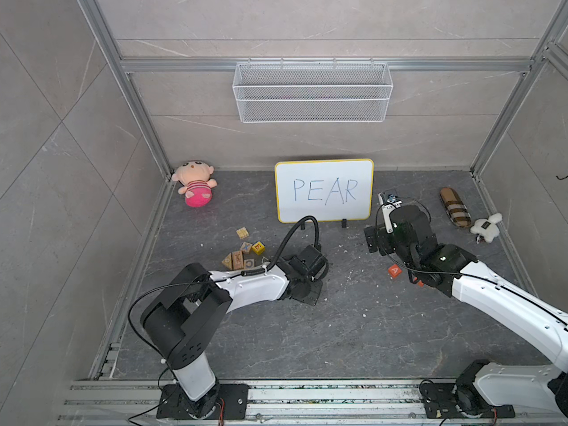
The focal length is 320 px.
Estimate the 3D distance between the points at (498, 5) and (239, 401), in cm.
116.8
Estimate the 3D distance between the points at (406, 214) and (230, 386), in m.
0.579
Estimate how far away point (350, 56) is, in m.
0.933
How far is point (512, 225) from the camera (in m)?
1.109
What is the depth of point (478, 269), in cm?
54.4
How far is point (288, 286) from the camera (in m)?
0.651
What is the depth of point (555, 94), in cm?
87.6
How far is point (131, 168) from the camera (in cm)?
102.5
